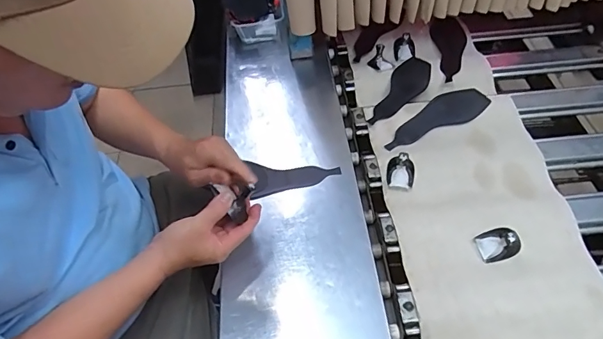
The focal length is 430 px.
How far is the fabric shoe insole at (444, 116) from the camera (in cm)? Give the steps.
Endpoints: (384, 145), (488, 106)
Real span ≈ 22.6 cm
Span in pixels = √((488 - 384)² + (145 - 106)²) = 111 px
Depth = focal length × real span / span in pixels = 430 × 22.6 / 111 = 87.5 cm
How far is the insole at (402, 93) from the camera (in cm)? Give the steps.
Endpoints: (367, 121), (431, 71)
Real span ≈ 17.2 cm
Span in pixels = √((431 - 367)² + (121 - 71)²) = 81 px
Depth = focal length × real span / span in pixels = 430 × 17.2 / 81 = 91.3 cm
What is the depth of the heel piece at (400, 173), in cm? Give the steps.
Endpoints: (401, 152), (401, 189)
Real span ≈ 6.8 cm
Span in pixels = 189 - 152 = 37 px
Depth = focal length × real span / span in pixels = 430 × 6.8 / 37 = 79.0 cm
